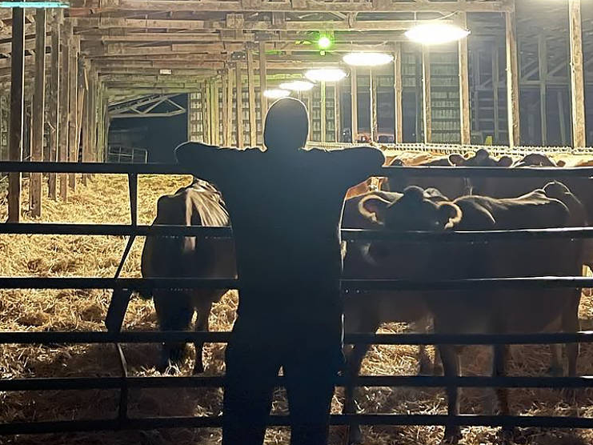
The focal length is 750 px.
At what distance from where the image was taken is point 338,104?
2724cm

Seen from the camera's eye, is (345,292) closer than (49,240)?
Yes

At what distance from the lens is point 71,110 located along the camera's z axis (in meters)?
20.7

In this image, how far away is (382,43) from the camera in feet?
76.6

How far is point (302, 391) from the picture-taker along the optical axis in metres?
2.88

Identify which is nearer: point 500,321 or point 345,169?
point 345,169

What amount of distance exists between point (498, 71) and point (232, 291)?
24467mm

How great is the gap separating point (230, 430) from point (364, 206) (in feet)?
7.67

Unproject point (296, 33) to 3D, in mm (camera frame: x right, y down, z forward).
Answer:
(1, -5267, 20749)

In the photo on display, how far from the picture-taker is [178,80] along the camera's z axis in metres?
32.0

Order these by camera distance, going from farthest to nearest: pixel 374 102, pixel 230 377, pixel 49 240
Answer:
pixel 374 102
pixel 49 240
pixel 230 377

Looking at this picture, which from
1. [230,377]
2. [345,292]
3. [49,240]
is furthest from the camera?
[49,240]

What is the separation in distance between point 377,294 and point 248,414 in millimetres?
2123

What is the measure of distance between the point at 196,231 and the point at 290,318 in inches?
41.3

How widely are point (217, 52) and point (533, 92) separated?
15.8m

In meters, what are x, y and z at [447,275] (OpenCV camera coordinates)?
(0.96, 0.34, 4.80)

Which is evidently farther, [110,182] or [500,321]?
[110,182]

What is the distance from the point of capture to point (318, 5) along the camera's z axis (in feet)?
49.9

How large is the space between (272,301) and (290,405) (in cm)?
42

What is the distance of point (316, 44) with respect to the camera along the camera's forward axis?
21.4 metres

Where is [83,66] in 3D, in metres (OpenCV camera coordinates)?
(-6.40, -4.71, 22.42)

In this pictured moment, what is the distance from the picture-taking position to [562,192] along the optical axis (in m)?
6.00

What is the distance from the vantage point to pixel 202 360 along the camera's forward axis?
19.7 feet
